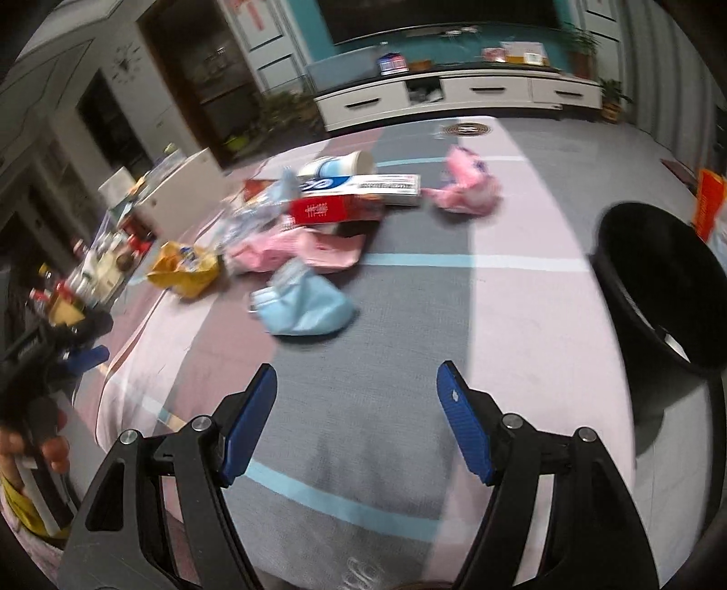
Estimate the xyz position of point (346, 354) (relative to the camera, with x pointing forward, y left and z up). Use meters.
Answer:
(0.211, 0.011, -0.045)

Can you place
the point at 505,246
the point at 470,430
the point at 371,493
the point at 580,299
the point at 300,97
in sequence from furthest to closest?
the point at 300,97
the point at 505,246
the point at 580,299
the point at 371,493
the point at 470,430

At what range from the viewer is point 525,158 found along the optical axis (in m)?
0.316

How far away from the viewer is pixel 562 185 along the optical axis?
0.874m

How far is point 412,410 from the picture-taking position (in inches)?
6.65

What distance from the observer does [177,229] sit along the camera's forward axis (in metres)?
0.464

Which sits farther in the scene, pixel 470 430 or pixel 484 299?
pixel 484 299

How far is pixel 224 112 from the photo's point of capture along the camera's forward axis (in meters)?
2.615

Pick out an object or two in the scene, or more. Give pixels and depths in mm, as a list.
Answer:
- table [513, 317]: 186 mm

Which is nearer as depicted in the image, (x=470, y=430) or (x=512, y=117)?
(x=470, y=430)

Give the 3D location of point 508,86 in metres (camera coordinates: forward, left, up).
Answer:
(1.231, -0.954, 1.343)

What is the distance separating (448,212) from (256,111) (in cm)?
408.9

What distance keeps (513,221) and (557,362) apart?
0.504 feet

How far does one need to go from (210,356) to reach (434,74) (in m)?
1.905

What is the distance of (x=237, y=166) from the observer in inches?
95.10

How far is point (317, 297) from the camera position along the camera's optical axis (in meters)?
0.213

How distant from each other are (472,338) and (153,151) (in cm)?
360.0

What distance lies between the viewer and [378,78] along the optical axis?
1.400 metres
